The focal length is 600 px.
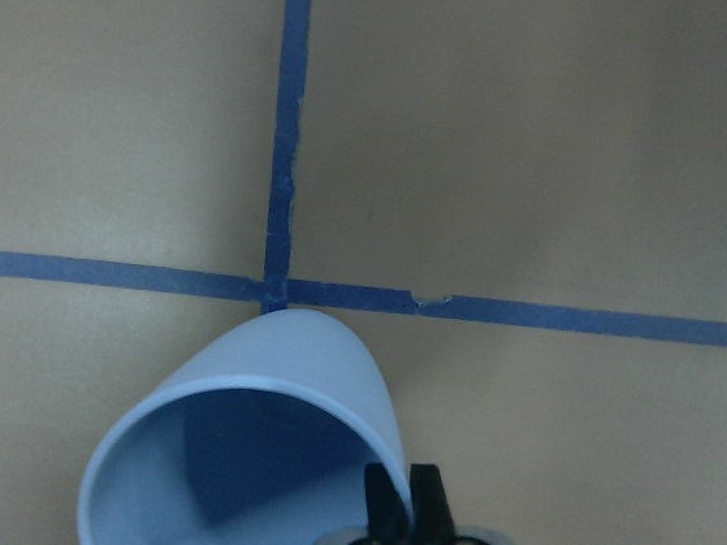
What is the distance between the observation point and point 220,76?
8.71 inches

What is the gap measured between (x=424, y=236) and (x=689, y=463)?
0.149m

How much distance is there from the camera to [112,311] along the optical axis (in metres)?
0.237

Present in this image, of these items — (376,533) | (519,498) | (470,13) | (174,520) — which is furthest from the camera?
(519,498)

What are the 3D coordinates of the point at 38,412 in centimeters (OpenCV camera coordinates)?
(-13.3, 5.8, 24.4)

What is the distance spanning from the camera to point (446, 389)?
0.804 feet

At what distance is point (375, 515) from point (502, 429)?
13.1cm

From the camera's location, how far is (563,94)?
8.84 inches

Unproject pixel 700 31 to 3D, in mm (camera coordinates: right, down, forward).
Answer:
(122, -87, 221)

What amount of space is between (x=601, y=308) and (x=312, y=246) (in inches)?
4.59

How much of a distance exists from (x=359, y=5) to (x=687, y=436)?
8.47 inches

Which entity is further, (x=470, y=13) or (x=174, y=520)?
(x=470, y=13)

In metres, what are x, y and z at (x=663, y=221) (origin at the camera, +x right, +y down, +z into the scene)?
(0.115, -0.019, 0.234)

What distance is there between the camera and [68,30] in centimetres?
21.7

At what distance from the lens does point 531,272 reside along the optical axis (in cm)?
23.7

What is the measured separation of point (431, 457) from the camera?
0.251m

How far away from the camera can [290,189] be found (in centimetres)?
22.9

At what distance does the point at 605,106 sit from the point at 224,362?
0.554 feet

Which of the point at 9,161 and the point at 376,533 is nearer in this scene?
the point at 376,533

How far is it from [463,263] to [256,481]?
11.1 cm

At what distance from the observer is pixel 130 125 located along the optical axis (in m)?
0.224

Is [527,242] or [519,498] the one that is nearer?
[527,242]

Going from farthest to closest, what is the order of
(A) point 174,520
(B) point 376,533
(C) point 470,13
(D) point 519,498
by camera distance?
(D) point 519,498, (C) point 470,13, (A) point 174,520, (B) point 376,533
